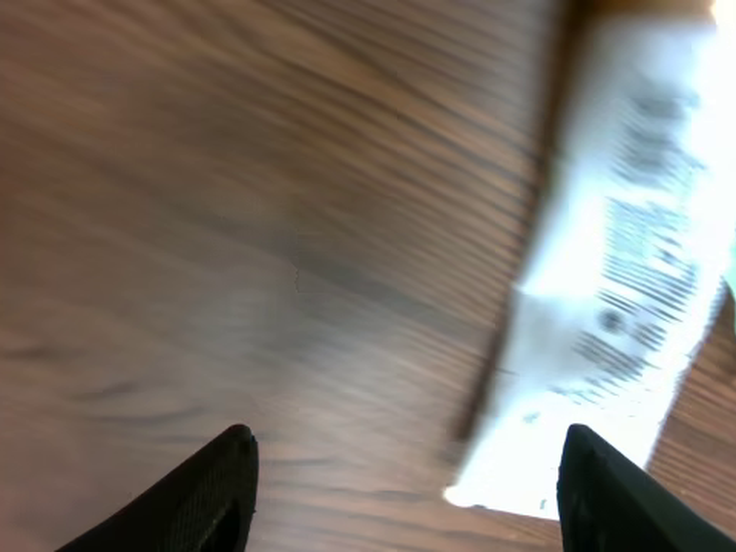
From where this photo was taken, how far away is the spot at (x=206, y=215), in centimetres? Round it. about 19 centimetres
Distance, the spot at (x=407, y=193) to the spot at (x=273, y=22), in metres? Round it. about 0.07 metres
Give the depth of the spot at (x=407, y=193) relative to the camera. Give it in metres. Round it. about 0.18 metres
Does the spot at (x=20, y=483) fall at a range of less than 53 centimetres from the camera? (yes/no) yes
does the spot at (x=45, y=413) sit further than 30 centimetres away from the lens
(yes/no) no
